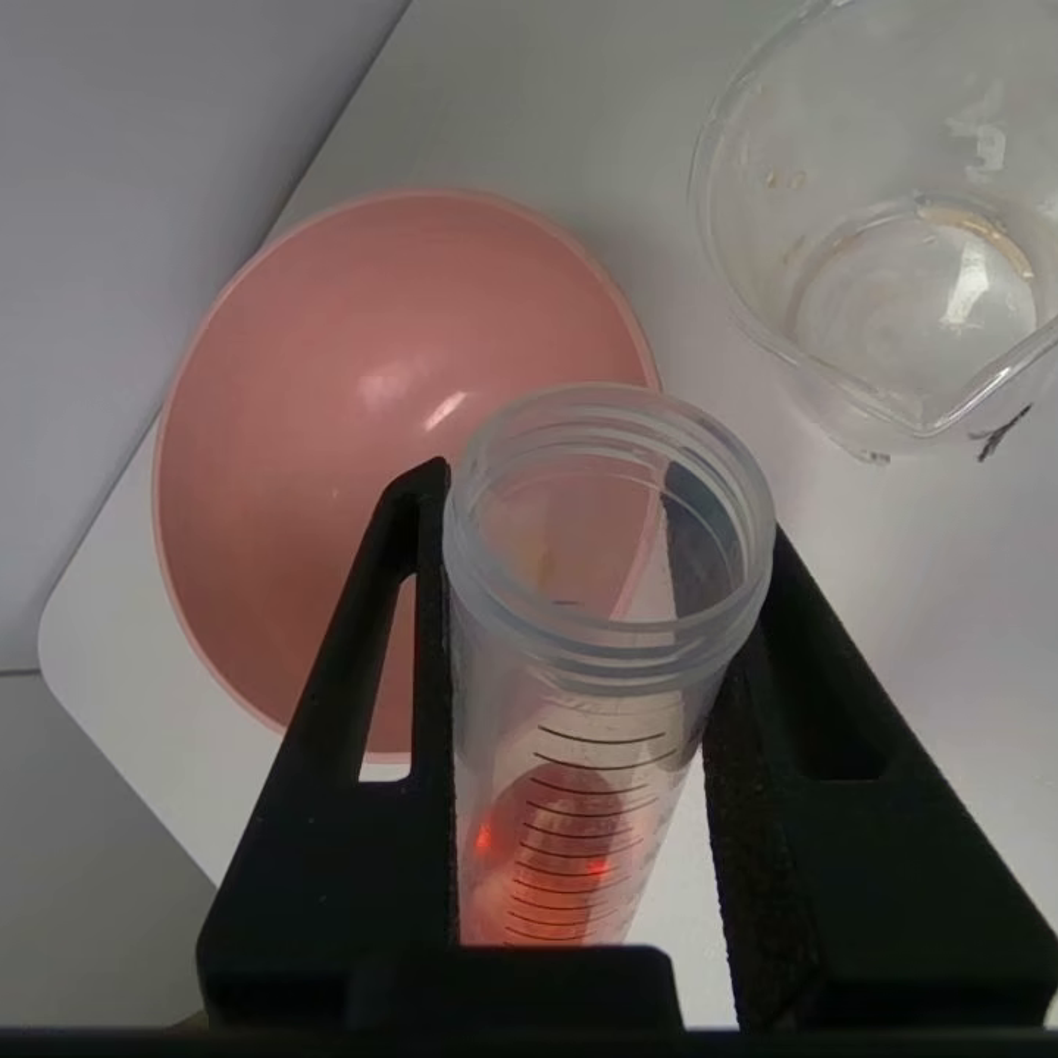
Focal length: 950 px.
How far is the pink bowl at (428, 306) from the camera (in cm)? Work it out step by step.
Actual size ≈ 14.6 cm
Edge pixels: (166, 584), (559, 229)
Size in the image = √((559 − 166)² + (584 − 229)²) = 530 px
Depth = focal length × actual size ÷ size in the image = 950 × 14.6 ÷ 530 = 26.2 cm
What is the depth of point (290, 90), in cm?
32.9
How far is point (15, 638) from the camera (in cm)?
39.4
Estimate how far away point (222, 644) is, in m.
0.269
